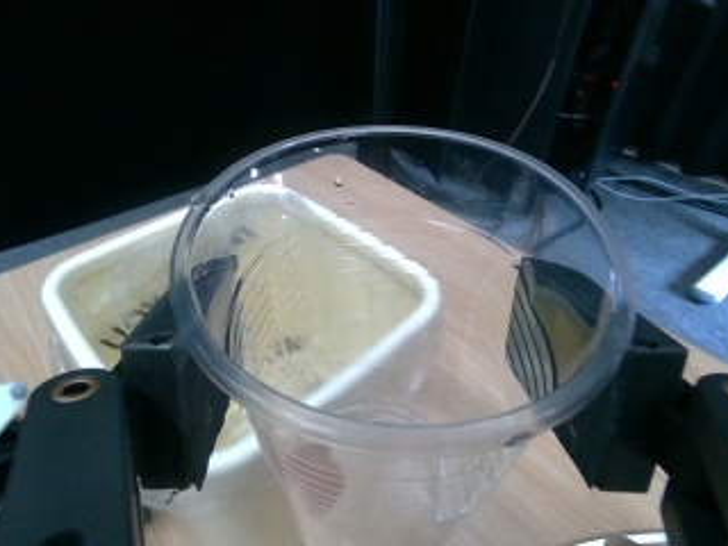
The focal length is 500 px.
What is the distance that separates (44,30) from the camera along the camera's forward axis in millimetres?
959

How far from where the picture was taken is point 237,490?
181 millimetres

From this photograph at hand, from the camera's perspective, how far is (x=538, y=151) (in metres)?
1.53

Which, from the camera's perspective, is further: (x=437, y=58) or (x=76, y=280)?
(x=437, y=58)

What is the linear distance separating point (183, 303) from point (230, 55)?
1.34 metres

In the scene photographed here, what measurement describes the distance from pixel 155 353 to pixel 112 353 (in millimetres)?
241

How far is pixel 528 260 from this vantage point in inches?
4.58

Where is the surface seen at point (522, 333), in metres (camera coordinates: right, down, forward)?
(0.037, 0.014, 0.120)

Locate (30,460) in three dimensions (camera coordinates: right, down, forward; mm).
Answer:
(-39, 22, 55)

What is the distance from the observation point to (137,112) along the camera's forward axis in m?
1.17

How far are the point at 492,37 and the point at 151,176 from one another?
960 mm

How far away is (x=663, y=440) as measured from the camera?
76 millimetres

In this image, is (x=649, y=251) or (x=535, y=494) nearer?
(x=535, y=494)

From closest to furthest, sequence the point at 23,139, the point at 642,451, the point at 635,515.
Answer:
the point at 642,451
the point at 635,515
the point at 23,139

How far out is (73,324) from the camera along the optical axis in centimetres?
21.6

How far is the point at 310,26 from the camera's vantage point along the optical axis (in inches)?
53.16

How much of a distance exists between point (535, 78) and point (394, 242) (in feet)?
4.45
